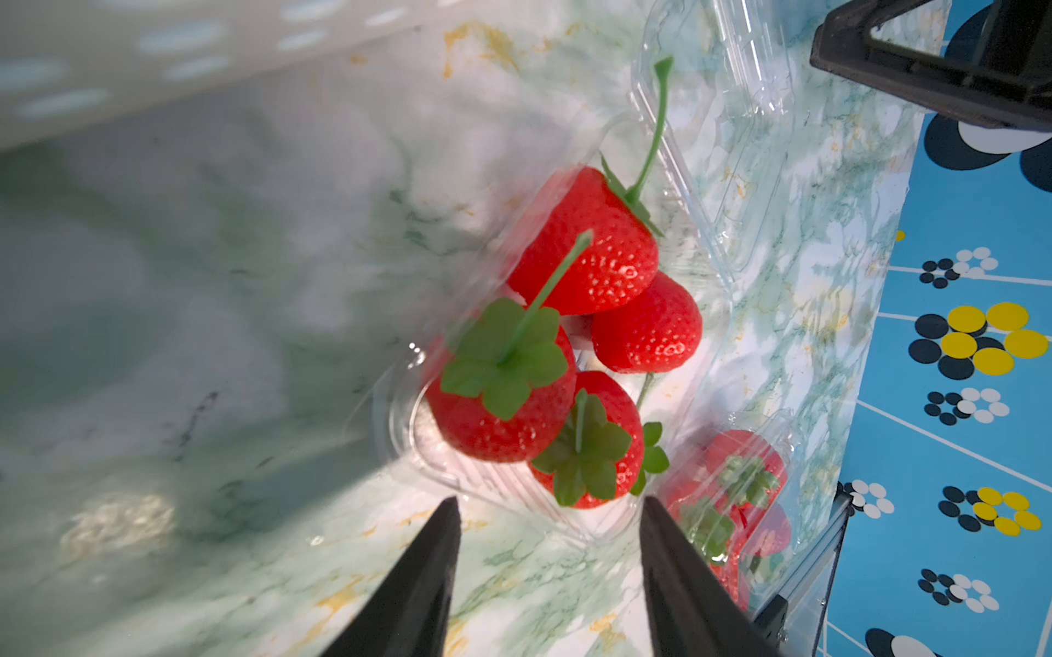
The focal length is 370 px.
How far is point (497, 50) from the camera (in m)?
0.101
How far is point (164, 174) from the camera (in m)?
0.069
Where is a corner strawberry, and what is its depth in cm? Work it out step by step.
Position in the image: (597, 471)
Edge pixels: (565, 506), (625, 393)
Apparent span = √((625 - 565)² + (506 - 393)²) = 128 px
Actual span ≈ 4.0 cm
Distance = focal length · actual span / apparent span = 370 · 4.0 / 128 = 11.6 cm
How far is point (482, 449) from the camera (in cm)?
9.6
